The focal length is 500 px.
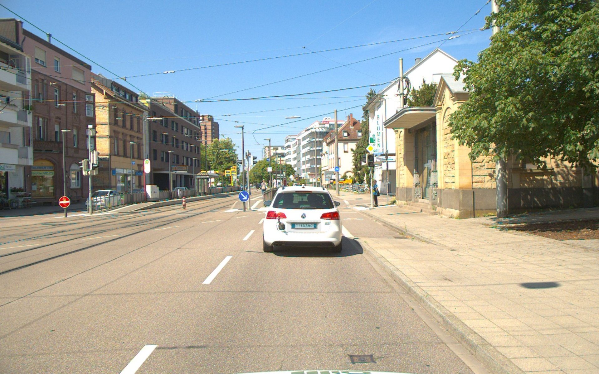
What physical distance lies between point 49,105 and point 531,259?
156 feet

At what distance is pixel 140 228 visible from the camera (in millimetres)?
18981

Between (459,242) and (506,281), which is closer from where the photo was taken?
(506,281)

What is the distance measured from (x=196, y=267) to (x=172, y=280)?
1.25m

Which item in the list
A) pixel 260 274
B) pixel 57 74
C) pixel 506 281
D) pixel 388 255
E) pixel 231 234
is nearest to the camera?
pixel 506 281

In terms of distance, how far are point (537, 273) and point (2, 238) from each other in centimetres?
1611

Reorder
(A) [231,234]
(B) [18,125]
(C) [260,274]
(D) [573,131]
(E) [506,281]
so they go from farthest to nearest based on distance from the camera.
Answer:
(B) [18,125] > (A) [231,234] > (D) [573,131] > (C) [260,274] > (E) [506,281]

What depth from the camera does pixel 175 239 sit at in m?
14.3

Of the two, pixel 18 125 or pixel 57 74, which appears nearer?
pixel 18 125

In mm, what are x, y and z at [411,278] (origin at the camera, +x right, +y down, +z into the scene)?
(1643, 1384, 7731)

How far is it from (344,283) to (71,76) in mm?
51519

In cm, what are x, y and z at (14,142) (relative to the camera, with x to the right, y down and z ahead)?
(-2356, -321, 4098)

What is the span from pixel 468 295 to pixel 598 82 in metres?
7.78

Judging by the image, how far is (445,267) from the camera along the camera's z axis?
8.67 m

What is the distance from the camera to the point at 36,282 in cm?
837

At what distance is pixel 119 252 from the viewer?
38.9 feet

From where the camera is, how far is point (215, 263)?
380 inches

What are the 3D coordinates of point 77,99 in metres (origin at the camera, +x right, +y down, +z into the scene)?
(-23.90, -8.51, 53.02)

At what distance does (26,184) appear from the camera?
4252 centimetres

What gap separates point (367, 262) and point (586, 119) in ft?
22.4

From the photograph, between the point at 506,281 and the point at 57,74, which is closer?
the point at 506,281

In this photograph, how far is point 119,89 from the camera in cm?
6621

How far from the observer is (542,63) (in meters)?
12.3
